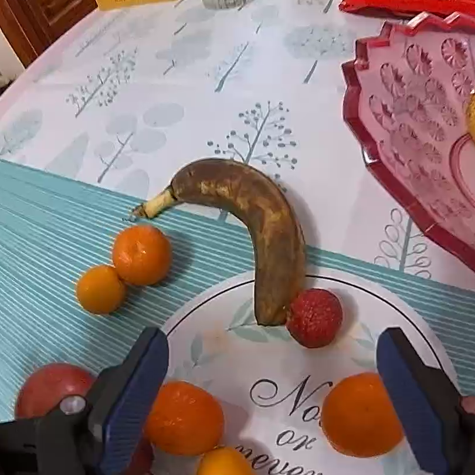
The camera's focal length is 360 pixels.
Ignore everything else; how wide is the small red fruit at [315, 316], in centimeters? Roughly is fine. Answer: 3 cm.
